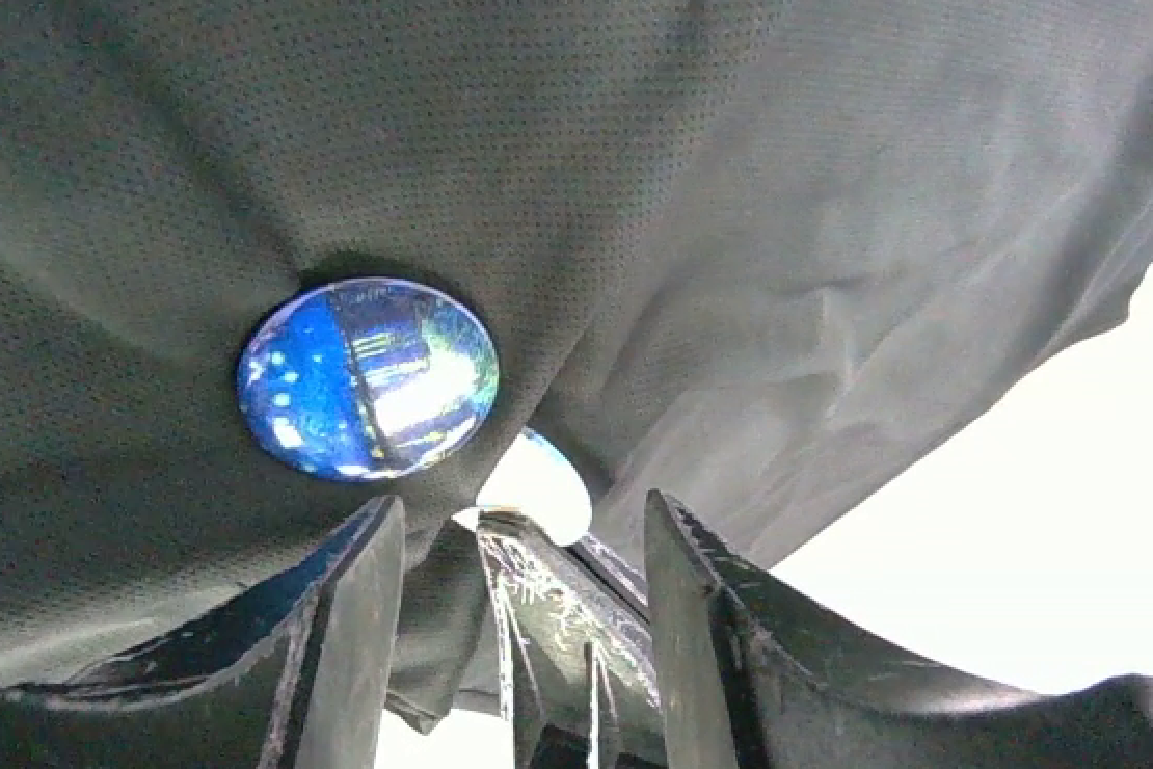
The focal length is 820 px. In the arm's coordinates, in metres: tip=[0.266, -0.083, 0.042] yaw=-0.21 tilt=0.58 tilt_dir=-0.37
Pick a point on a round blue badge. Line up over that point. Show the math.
Round blue badge: at (366, 379)
Spot straight below the gripper: (476, 440)
Offset right in the picture ≈ -0.016 m
Offset up in the picture ≈ 0.026 m
Picture right, in the arm's axes = (cos(yaw), sin(yaw)) = (cos(-0.21), sin(-0.21)) = (0.978, -0.208)
Picture up, in the arm's axes = (-sin(yaw), cos(yaw)) = (0.208, 0.978)
Move = offset right × picture right + offset up × picture up = -0.016 × (0.978, -0.208) + 0.026 × (0.208, 0.978) = (-0.010, 0.029) m
Goal = tip + move = (0.266, -0.083) + (-0.010, 0.029) = (0.256, -0.054) m
Length of the move = √((-0.010)² + 0.029²) = 0.031 m
Lined up before moving (within 0.02 m)? 0.031 ≥ 0.02, so no
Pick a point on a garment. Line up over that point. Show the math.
Garment: at (773, 175)
Spot straight below the gripper: (476, 440)
Offset right in the picture ≈ 0.086 m
Offset up in the picture ≈ 0.015 m
Picture right, in the arm's axes = (cos(yaw), sin(yaw)) = (cos(-0.21), sin(-0.21)) = (0.978, -0.208)
Picture up, in the arm's axes = (-sin(yaw), cos(yaw)) = (0.208, 0.978)
Move = offset right × picture right + offset up × picture up = 0.086 × (0.978, -0.208) + 0.015 × (0.208, 0.978) = (0.087, -0.003) m
Goal = tip + move = (0.266, -0.083) + (0.087, -0.003) = (0.353, -0.086) m
Length of the move = √(0.087² + (-0.003)²) = 0.087 m
Lined up before moving (within 0.02 m)? 0.087 ≥ 0.02, so no
